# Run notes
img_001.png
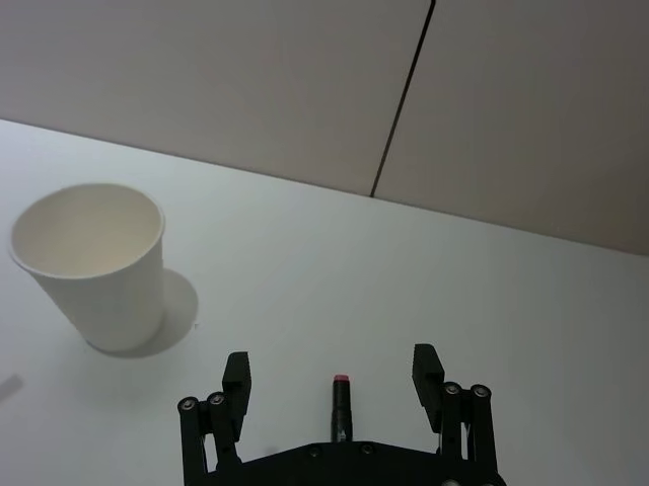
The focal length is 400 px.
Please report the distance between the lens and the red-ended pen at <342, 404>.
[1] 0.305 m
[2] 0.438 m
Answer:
1
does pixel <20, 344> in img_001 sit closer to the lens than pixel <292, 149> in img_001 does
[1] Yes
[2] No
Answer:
1
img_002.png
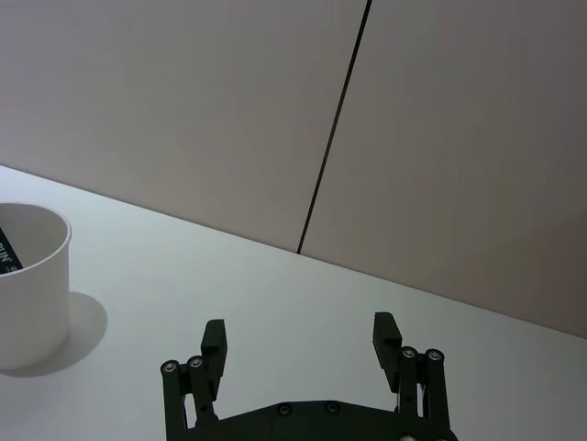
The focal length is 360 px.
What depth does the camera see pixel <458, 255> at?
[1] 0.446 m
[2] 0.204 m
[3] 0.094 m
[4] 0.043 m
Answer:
1
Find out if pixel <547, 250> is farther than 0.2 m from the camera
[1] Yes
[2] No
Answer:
1
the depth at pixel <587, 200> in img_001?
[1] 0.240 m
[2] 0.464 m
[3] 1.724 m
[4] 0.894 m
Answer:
2
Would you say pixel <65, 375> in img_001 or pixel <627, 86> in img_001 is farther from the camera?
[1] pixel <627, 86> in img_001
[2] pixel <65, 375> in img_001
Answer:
1
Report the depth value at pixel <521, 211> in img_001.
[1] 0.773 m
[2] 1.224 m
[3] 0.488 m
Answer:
3
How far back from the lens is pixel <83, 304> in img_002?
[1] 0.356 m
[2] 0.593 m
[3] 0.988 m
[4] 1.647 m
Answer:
1
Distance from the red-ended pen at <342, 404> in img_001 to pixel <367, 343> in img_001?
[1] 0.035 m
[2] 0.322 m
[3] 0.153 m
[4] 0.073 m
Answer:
4
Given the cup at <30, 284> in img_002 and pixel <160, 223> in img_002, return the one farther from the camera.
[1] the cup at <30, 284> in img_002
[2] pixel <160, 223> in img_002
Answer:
2
